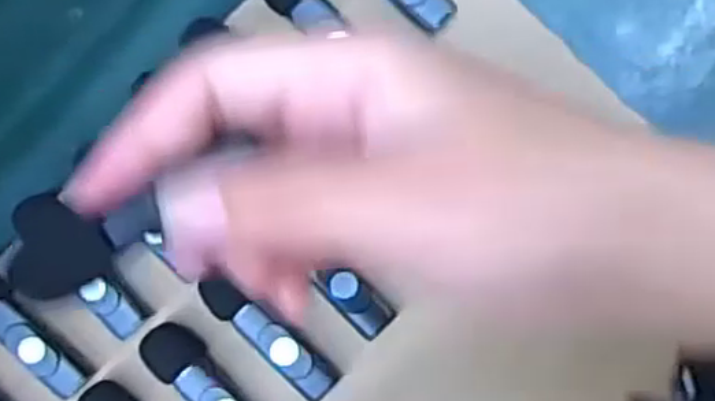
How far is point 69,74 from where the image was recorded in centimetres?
37.6

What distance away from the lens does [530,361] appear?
0.352 m

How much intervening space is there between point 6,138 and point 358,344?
6.34 inches

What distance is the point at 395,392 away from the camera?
359 mm

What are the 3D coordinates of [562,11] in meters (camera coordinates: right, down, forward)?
(0.078, -0.072, 0.363)

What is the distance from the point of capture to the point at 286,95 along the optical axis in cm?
22.4

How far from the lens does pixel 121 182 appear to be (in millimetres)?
217

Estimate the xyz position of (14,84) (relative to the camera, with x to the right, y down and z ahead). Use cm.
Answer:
(-13.6, -4.5, 37.8)

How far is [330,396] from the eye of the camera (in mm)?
356

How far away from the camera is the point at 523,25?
1.186 feet

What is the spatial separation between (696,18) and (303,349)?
194mm

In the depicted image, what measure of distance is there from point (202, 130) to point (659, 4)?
0.209 meters

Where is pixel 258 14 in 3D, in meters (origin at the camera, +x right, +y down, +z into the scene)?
(-0.038, -0.070, 0.364)

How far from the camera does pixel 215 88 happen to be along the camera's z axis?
223mm

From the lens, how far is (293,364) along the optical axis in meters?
0.349

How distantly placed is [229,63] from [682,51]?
0.205m
